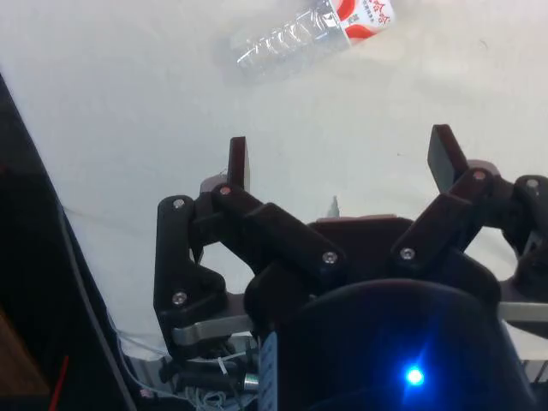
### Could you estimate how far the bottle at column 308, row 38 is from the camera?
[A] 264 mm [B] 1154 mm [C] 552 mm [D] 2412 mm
[C]

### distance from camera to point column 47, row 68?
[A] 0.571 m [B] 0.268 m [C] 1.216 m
[A]

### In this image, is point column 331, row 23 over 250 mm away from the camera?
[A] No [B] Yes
[B]

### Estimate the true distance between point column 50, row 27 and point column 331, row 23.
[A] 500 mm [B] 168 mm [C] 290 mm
[C]

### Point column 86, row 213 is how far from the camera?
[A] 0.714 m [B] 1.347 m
[A]

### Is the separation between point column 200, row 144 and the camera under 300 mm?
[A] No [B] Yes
[A]

